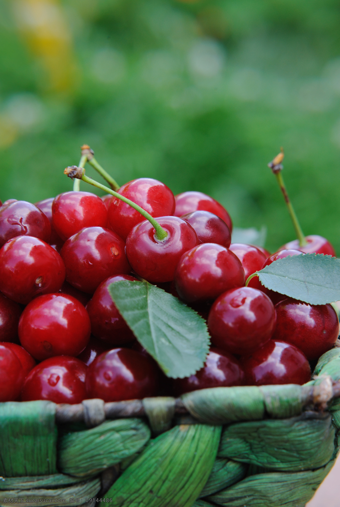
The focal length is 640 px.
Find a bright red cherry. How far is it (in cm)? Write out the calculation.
Location: (121, 376)
Opposite edges: (86, 378), (157, 374)
Size in the image = sqrt((157 - 86)^2 + (378 - 374)^2) = 71 px
Real size ≈ 2.0 cm
Depth = focal length * real size / size in the image = 640 * 2.0 / 71 = 18.0 cm
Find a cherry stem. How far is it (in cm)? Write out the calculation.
Location: (138, 208)
Opposite edges: (67, 168), (166, 232)
Size in the image = sqrt((166 - 67)^2 + (232 - 168)^2) = 118 px
Real size ≈ 3.9 cm
Depth = focal length * real size / size in the image = 640 * 3.9 / 118 = 21.2 cm
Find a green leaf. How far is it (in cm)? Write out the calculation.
Location: (163, 326)
Opposite edges: (119, 282), (202, 366)
Size in the image = sqrt((202 - 119)^2 + (366 - 282)^2) = 118 px
Real size ≈ 3.5 cm
Depth = focal length * real size / size in the image = 640 * 3.5 / 118 = 19.0 cm
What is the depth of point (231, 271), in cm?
20.1
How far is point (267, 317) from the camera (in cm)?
19.0
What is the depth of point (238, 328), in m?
0.187
